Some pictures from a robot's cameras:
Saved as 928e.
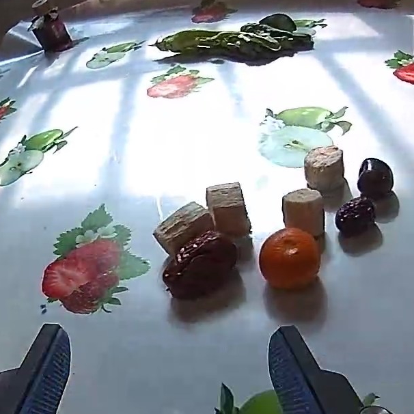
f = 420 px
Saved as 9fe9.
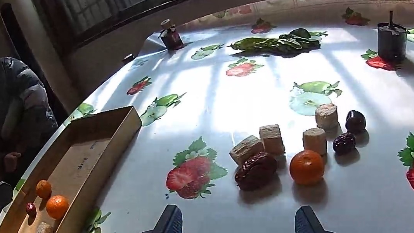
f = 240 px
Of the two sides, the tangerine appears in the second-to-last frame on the right.
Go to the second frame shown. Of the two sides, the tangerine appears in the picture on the right.
